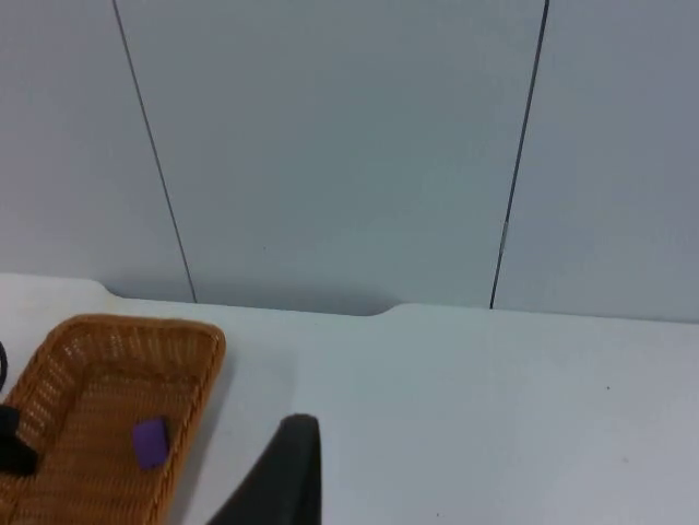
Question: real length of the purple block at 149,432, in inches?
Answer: I'd say 1.9in.

